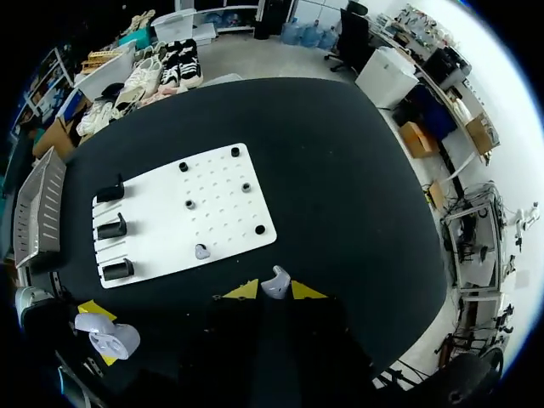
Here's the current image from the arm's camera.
The straight-line distance between the surface at [324, 240] and the surface at [315, 281] is 0.061m.
The surface at [342, 277] sits 0.244m from the camera.
The range from the camera to the surface at [324, 240] is 0.253m.
In terms of distance to the camera, between the surface at [195, 150] and the surface at [308, 134] the larger belongs to the surface at [308, 134].
The surface at [315, 281] appears at a camera distance of 0.237m.
Seen from the camera, the surface at [284, 316] lies at a depth of 0.217m.
